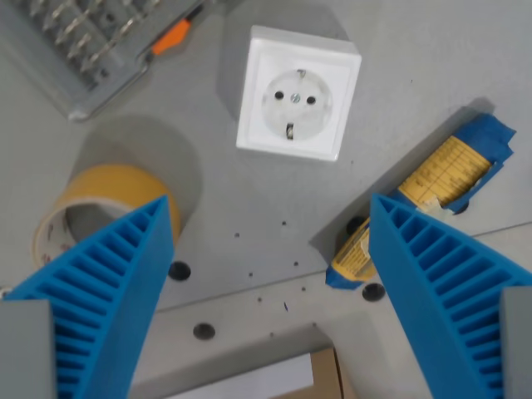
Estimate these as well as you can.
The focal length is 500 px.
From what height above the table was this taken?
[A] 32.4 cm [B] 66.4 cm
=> [A]
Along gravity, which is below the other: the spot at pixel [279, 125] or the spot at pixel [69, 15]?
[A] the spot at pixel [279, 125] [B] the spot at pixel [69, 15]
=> [B]
